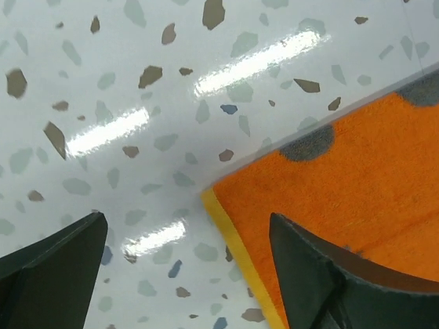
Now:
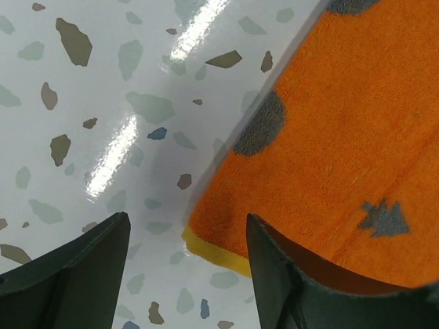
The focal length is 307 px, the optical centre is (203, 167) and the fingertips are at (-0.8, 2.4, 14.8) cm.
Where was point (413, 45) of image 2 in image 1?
[436, 150]
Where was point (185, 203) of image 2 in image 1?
[215, 173]
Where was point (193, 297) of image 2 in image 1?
[173, 253]
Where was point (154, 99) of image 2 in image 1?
[243, 83]
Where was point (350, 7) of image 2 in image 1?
[412, 98]
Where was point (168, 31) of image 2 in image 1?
[282, 43]
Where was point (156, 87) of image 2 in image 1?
[249, 75]
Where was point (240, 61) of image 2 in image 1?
[317, 92]
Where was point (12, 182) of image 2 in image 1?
[95, 79]
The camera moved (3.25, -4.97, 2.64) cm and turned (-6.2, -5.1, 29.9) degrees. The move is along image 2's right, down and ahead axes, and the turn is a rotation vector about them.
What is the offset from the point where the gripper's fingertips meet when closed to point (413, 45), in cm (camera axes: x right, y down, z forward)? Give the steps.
In image 1: (436, 150)
Lens distortion: small
Corrected for the turn = (436, 150) rotated by (6.2, 5.1, -29.9) degrees = (436, -19)
Disparity in y = -19 - 45 = -64 px
Pixels from centre = -19 - 167 = -186 px
Depth = (focal length · move down - pixels from centre · move ahead) / disparity = (307 · (-4.97) - (-186) · 2.64) / (-64) = (-1525.79 - (-491.04)) / (-64) = -1034.75 / (-64) = 16.2 cm
Right of the camera ≈ 11.3 cm
Down from the camera ≈ -6.5 cm
Offset = (right, down, depth) - fingertips = (11.3, -6.5, 16.2) - (-0.8, 2.4, 14.8) = (12.1, -8.9, 1.4) cm
Is that point where the fingertips would close? no
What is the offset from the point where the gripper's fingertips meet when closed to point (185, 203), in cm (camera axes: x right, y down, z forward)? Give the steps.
In image 1: (215, 173)
Lens distortion: small
Corrected for the turn = (215, 173) rotated by (6.2, 5.1, -29.9) degrees = (234, 127)
Disparity in y = 127 - 203 = -76 px
Pixels from centre = 127 - 167 = -40 px
Depth = (focal length · move down - pixels from centre · move ahead) / disparity = (307 · (-4.97) - (-40) · 2.64) / (-76) = (-1525.79 - (-105.6)) / (-76) = -1420.19 / (-76) = 18.7 cm
Right of the camera = (x - centre x) · depth / focal length = (185 - 203) · 18.7 / 307 = -1.1 cm
Down from the camera = (y - centre y) · depth / focal length = (203 - 167) · 18.7 / 307 = 2.2 cm
Offset = (right, down, depth) - fingertips = (-1.1, 2.2, 18.7) - (-0.8, 2.4, 14.8) = (-0.3, -0.2, 3.9) cm
Is that point where the fingertips would close? no
